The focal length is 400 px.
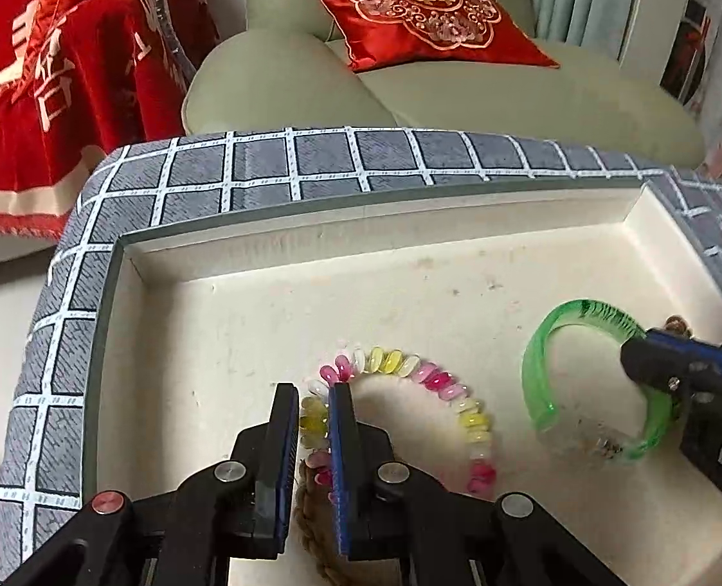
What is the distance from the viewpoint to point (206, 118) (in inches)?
15.39

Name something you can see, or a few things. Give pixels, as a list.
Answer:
- bangle (542, 362)

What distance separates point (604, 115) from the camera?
0.523 metres

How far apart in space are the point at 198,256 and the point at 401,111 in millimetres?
398

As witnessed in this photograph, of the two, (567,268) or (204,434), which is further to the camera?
(567,268)

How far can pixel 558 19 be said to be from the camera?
0.831 meters

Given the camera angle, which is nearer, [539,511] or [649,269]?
[539,511]

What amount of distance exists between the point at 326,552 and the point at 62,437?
0.108 m

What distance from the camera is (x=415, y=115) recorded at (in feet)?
1.523

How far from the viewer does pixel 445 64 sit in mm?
570

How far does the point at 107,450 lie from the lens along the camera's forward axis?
0.096 meters

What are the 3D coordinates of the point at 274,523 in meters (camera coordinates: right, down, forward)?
(-0.016, 0.046, 0.068)

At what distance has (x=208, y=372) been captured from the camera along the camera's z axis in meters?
0.140

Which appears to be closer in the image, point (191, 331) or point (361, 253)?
point (191, 331)

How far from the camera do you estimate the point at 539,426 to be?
0.130 m

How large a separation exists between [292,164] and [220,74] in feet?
1.109

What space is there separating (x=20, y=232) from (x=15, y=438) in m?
0.716

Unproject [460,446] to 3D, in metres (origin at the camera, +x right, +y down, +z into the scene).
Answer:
(0.036, 0.053, 0.128)
